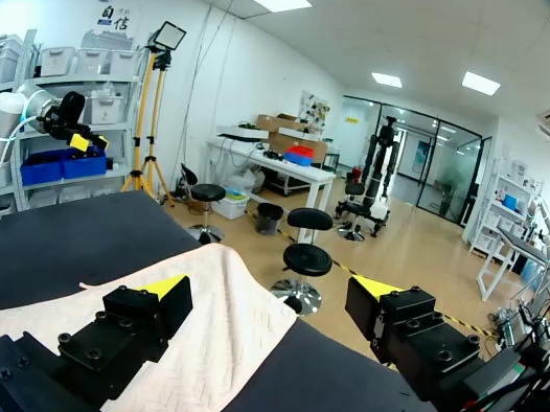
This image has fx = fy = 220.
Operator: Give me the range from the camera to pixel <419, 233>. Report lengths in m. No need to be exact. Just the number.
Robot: 2.95
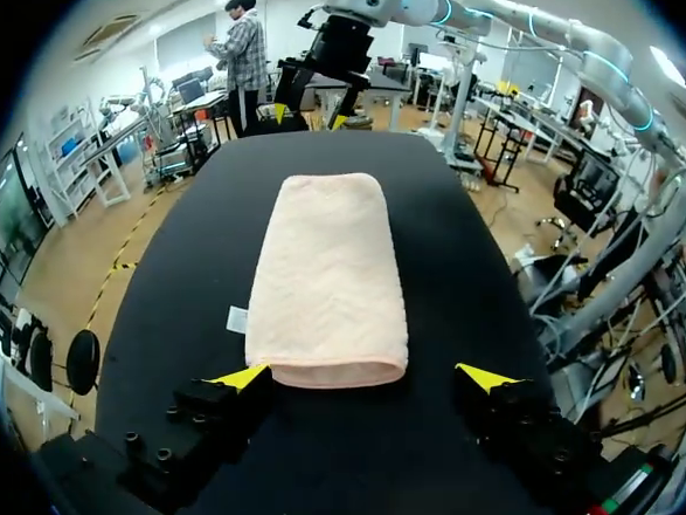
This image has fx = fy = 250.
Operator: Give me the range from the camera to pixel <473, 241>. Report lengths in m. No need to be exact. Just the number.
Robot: 0.39
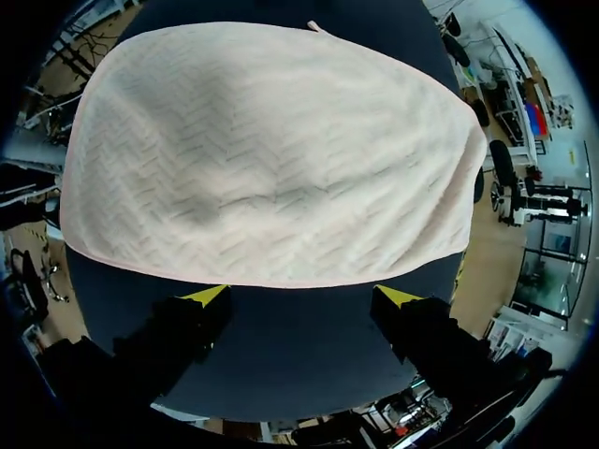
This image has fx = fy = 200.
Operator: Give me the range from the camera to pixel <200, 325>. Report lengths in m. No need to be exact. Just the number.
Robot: 0.07
